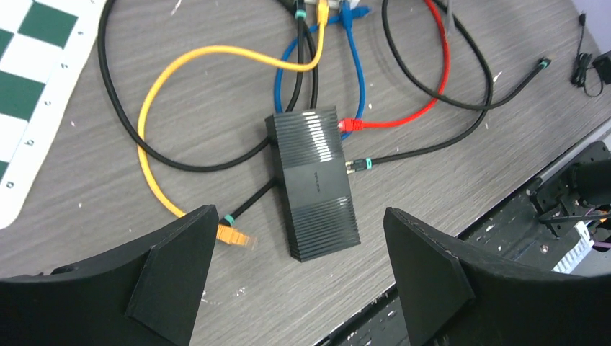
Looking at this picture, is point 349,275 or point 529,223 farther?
point 529,223

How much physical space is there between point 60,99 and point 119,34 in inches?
3.30

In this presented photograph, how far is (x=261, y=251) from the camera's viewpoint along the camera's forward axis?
0.997 feet

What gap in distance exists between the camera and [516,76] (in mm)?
480

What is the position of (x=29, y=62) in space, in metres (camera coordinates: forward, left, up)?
(0.271, 0.242, 0.098)

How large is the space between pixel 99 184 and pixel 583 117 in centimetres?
69.6

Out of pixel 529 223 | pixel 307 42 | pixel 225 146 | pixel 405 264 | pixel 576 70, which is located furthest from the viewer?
pixel 576 70

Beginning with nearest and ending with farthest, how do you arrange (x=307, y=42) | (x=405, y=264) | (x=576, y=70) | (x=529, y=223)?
(x=405, y=264), (x=307, y=42), (x=529, y=223), (x=576, y=70)

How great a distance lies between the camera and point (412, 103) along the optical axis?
40.1 centimetres

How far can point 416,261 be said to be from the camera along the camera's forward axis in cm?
10.6

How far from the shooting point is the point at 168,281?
0.314 feet

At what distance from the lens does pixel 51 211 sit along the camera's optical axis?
255mm

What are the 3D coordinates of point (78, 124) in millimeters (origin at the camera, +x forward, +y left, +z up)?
(274, 202, 44)

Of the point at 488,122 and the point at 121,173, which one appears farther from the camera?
the point at 488,122

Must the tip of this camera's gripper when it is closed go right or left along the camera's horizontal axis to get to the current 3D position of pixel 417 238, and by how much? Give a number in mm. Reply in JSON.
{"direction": "right", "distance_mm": 41}

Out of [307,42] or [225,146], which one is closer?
[225,146]

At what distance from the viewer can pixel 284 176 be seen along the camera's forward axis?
28.4cm

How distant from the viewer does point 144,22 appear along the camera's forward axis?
12.24 inches

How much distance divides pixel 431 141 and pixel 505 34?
0.846 ft

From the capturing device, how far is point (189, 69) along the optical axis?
1.039 feet

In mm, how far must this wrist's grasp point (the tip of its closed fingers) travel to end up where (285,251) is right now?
173

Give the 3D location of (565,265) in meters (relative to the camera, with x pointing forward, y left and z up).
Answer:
(0.427, -0.362, -0.127)

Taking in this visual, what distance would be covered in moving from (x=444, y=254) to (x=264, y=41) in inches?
12.84

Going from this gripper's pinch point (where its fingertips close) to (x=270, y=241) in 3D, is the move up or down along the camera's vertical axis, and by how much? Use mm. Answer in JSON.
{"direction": "down", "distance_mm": 48}

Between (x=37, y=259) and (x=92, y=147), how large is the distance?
100mm

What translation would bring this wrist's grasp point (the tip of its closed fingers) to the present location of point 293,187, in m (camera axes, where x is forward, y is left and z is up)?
(0.137, 0.008, 0.006)

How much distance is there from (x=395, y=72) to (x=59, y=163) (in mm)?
376
